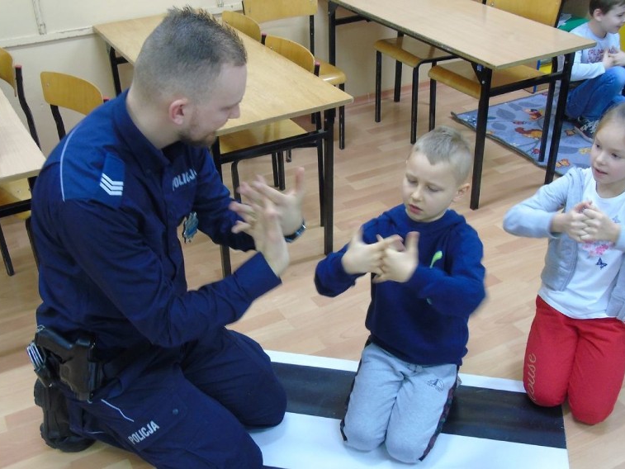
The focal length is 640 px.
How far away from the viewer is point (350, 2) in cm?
345

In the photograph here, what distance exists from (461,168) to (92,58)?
8.16 feet

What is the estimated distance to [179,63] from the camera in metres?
1.28

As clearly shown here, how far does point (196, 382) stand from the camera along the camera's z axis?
183cm

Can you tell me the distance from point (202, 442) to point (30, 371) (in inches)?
35.0

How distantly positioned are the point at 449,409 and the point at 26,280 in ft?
5.82

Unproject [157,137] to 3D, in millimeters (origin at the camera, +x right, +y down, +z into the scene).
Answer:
(-339, -212, 1396)

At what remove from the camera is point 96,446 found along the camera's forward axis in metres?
1.94

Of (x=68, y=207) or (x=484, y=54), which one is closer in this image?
(x=68, y=207)

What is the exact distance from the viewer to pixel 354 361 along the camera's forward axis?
2201 millimetres

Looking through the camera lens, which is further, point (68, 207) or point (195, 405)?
point (195, 405)

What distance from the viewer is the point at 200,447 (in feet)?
5.35

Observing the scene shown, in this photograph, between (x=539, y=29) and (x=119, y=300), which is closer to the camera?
(x=119, y=300)

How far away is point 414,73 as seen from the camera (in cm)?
346

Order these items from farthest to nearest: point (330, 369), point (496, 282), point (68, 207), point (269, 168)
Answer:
point (269, 168) → point (496, 282) → point (330, 369) → point (68, 207)

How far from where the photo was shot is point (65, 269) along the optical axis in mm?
1440

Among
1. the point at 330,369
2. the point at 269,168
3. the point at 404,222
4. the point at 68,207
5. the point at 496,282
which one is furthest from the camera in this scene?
the point at 269,168

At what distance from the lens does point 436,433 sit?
1.82m

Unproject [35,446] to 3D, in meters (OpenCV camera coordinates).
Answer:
(-0.84, 0.64, 1.94)

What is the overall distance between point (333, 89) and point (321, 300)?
0.81m

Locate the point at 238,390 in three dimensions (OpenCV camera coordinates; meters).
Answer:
(-0.22, 0.45, 1.86)

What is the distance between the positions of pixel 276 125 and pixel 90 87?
77 cm

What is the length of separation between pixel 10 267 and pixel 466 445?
1931mm
